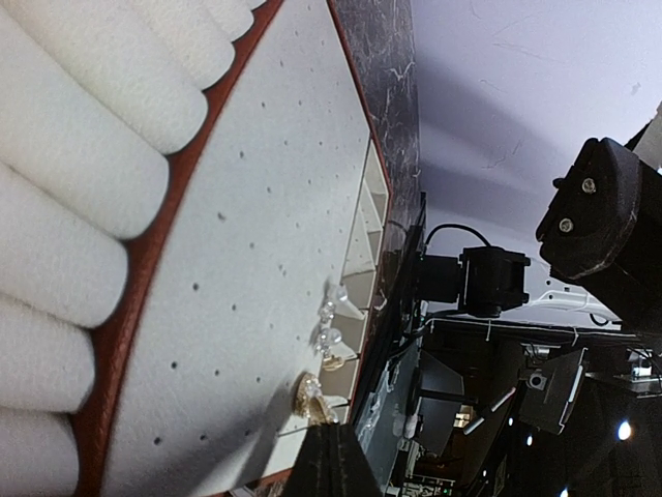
1. What's the camera's distance to the point at (483, 299)?
A. 395 millimetres
B. 712 millimetres
C. 219 millimetres
A
2. how far behind the point at (358, 216), depth-wise, is the point at (570, 105)?
A. 1633 millimetres
B. 518 millimetres
C. 920 millimetres
D. 292 millimetres
D
3. How far away does the point at (615, 200) sit from the point where this was shot?
A. 149 millimetres
B. 28 millimetres
C. 49 millimetres
D. 86 millimetres
D
4. What's the depth to the point at (518, 447)?
A. 4278 millimetres
B. 1967 millimetres
C. 2901 millimetres
A
5. How far back from the lens is the point at (401, 395)?
A. 988 millimetres
B. 581 millimetres
B
6. What's the range from the camera to the point at (322, 358)?
A. 126 millimetres
B. 240 millimetres
C. 66 millimetres
D. 458 millimetres
A
7. Based on this photo, what's the distance between the point at (483, 299) and the point at (615, 200)?
A. 176 millimetres
B. 632 millimetres
C. 1196 millimetres
D. 334 millimetres
D
8. What's the straight distance from the point at (358, 216) over to the point at (518, 447)?
A. 5922 millimetres
B. 12908 millimetres
A
